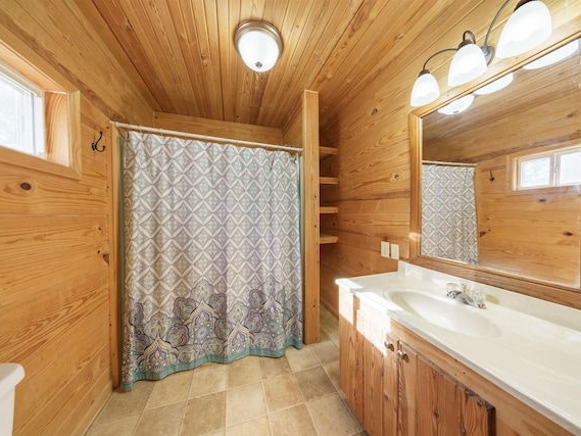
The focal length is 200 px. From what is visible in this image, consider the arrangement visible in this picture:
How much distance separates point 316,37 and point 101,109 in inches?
55.7

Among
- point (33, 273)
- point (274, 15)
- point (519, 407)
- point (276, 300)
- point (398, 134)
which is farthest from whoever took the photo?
point (276, 300)

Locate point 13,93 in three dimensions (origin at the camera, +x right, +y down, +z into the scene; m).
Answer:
(-1.16, -0.52, 0.85)

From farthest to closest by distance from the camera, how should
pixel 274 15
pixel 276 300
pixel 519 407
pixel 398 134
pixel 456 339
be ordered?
pixel 276 300 > pixel 398 134 > pixel 274 15 > pixel 456 339 > pixel 519 407

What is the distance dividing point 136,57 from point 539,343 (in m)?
2.52

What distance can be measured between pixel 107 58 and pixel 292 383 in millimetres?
2471

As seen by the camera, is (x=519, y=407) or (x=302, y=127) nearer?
(x=519, y=407)

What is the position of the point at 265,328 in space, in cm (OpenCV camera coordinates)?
(-20, 90, 164)

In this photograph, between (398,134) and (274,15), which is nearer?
(274,15)

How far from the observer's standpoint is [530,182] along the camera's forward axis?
80 cm

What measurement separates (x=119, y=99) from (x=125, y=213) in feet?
2.74

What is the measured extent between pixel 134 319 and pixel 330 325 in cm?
165

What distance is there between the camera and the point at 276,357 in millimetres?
1594

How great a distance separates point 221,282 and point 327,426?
3.52ft

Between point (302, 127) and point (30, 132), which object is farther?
point (302, 127)

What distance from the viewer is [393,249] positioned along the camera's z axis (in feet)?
4.60

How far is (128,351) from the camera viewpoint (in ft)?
4.35

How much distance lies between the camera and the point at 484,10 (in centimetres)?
94

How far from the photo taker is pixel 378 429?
917 millimetres

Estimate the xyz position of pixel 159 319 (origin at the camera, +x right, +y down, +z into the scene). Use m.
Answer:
(-0.91, 0.71, 1.41)

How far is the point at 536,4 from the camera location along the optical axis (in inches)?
27.1

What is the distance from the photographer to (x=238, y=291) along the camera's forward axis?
5.18 ft

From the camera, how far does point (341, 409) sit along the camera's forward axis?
1.19 m
